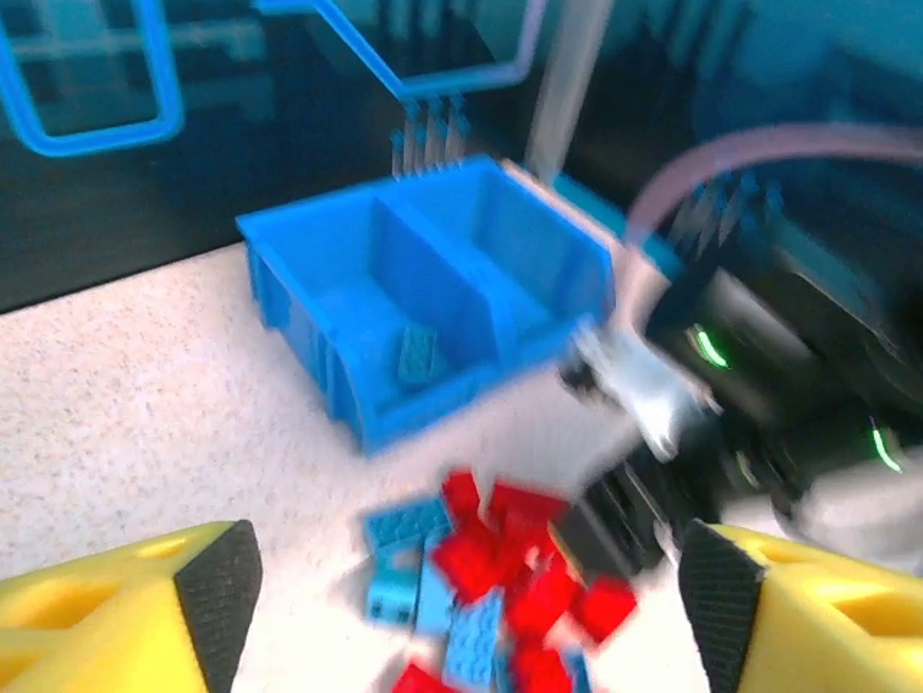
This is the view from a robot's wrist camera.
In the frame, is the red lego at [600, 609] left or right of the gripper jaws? Right
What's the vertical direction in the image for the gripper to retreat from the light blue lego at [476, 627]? Up
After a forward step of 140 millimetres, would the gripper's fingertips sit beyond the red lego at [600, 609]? Nope
